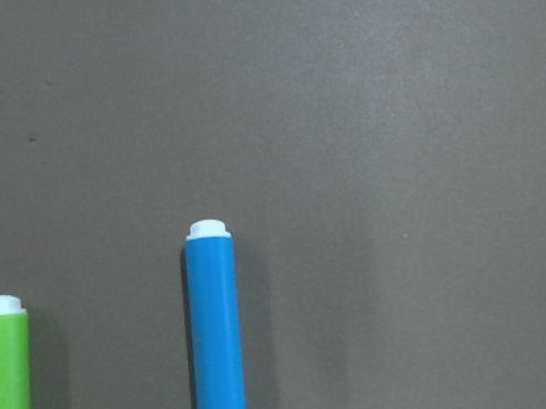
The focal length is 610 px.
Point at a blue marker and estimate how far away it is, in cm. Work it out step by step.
Pixel: (218, 359)
Endpoints: (197, 386), (243, 382)
Size in the image = √((243 - 197)² + (386 - 382)²) = 46 px
Physical size ≈ 1.5 cm
Depth = focal length × physical size / size in the image = 610 × 1.5 / 46 = 19.9 cm
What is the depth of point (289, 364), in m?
0.208
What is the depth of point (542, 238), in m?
0.216
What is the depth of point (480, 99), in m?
0.222
